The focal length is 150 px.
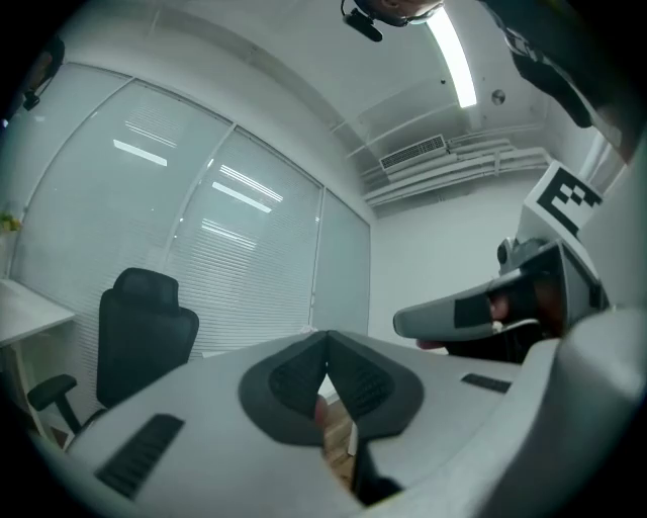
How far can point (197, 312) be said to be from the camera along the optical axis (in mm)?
663

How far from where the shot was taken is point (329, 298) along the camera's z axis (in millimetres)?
1398

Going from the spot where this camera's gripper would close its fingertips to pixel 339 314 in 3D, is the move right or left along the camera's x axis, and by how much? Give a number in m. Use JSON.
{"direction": "right", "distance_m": 0.146}

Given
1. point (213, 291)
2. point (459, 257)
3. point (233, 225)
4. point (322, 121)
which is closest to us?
point (213, 291)

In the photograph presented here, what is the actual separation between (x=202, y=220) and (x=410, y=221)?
2.336 meters

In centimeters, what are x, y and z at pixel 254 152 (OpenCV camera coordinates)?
(-55.9, -84.4, 102.2)

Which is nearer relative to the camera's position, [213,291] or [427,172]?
[213,291]

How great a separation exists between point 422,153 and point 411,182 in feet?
1.316

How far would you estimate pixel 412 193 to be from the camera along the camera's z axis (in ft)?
6.064

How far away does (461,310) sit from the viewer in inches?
3.01

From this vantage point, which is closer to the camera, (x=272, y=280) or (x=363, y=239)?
(x=272, y=280)

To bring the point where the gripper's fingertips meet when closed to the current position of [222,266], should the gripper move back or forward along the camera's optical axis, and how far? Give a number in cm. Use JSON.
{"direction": "forward", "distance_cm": 69.4}

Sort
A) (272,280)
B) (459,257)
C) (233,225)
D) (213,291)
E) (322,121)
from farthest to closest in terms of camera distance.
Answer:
(322,121) → (459,257) → (272,280) → (233,225) → (213,291)

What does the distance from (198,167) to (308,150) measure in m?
1.141

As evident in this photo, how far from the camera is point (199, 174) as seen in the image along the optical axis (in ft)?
2.384

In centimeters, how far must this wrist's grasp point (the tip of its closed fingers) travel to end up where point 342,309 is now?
149.4

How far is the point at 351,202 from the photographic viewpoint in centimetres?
192.0

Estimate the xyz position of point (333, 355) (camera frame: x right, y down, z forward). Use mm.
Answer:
(6, 69, 95)

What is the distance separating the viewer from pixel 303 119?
4.822 ft

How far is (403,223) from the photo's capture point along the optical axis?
203.9cm

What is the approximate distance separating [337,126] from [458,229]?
2.083 meters

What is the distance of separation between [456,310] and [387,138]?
252.7 centimetres

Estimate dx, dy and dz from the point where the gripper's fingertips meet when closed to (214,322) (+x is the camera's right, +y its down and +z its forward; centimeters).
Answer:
(-62.6, 31.7, 60.8)

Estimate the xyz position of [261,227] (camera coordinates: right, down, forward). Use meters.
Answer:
(-0.440, -0.211, 1.018)

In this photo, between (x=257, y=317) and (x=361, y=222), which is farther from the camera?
(x=361, y=222)

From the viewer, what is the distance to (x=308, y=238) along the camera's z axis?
1326 mm

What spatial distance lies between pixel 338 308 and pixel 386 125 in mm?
2354
